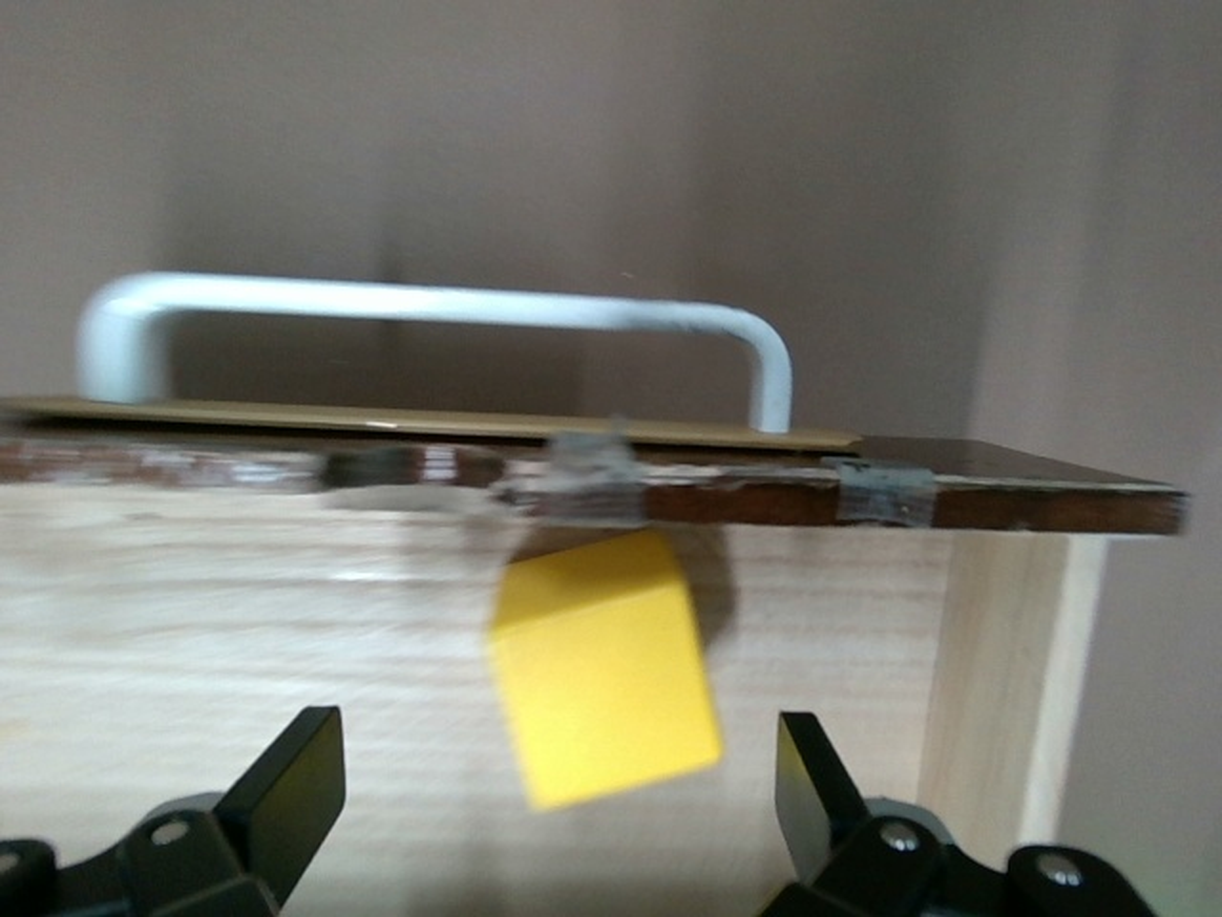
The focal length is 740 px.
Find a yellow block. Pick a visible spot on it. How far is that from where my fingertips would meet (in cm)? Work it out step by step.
Where the fingertips would meet: pixel (567, 730), depth: about 16.4 cm
Yellow block: pixel (600, 663), depth: about 18.9 cm
Forward = object depth - fingertip depth = 18.9 - 16.4 = 2.5 cm
Right of the fingertips: about 0.7 cm
Down from the fingertips: about -0.8 cm
Total distance = sqrt(forward^2 + right^2 + down^2) = sqrt(2.5^2 + 0.7^2 + (-0.8)^2) = 2.7 cm
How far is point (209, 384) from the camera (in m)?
0.319
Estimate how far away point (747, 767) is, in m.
0.240
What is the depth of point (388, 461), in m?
0.142
